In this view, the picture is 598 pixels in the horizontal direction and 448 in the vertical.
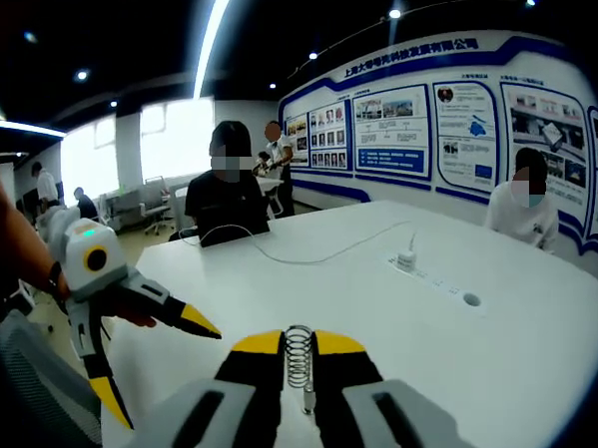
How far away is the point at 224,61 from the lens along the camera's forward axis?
2.663 m

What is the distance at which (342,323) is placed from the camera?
280 mm

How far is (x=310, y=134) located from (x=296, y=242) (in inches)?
134.82

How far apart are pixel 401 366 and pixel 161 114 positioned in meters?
4.951

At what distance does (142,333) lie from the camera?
0.234 metres

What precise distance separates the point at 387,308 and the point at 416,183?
2.177 m

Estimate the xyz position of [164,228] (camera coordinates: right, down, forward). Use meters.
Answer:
(-2.481, 0.068, 3.303)

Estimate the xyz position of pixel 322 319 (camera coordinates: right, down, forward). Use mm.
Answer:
(36, 144, 292)

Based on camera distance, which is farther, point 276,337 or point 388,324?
point 388,324

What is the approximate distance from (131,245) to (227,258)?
10.608 feet

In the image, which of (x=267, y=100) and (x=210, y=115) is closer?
(x=210, y=115)

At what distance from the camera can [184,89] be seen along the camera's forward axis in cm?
325.0

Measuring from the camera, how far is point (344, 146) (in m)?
2.910

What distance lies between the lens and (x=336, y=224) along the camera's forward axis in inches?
28.53

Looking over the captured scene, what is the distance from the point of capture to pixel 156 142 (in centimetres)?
337.2

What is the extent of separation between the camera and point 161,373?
174 mm

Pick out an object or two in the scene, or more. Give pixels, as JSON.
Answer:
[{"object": "spring", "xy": [297, 358]}]

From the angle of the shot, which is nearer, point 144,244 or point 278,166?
point 278,166
